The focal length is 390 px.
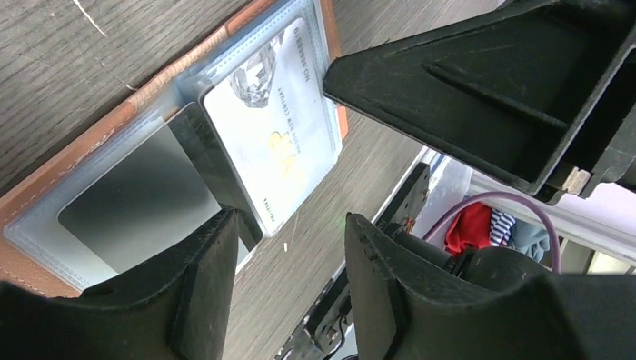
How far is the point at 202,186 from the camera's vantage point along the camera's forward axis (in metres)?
0.141

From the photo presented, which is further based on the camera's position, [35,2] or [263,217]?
[263,217]

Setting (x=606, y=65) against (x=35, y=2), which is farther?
(x=606, y=65)

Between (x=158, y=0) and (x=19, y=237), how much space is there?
3.01 inches

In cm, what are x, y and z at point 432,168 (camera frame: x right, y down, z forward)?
(12.6, -1.3, 44.0)

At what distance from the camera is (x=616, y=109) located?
0.433 feet

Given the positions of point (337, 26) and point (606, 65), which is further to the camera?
point (337, 26)

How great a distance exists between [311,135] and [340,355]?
0.923 feet

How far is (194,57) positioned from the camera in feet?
0.422

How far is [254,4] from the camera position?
142 mm

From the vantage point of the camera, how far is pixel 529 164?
0.446 ft

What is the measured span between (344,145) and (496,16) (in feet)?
0.437

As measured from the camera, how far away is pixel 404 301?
0.067 meters

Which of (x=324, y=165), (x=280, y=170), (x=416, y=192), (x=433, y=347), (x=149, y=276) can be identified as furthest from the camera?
(x=416, y=192)

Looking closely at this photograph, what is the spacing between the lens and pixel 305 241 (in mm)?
259

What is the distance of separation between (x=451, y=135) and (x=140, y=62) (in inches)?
4.17

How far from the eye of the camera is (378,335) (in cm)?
8.7

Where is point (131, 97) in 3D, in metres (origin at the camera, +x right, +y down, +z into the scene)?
(-0.057, -0.025, 0.116)

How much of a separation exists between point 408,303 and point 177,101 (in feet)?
0.307

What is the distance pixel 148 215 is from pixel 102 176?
0.022 meters

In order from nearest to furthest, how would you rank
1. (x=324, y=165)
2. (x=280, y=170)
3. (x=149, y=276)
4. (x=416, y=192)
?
(x=149, y=276) → (x=280, y=170) → (x=324, y=165) → (x=416, y=192)

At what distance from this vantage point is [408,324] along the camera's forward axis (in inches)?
2.52

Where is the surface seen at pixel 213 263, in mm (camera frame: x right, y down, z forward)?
(-27, 22, 101)
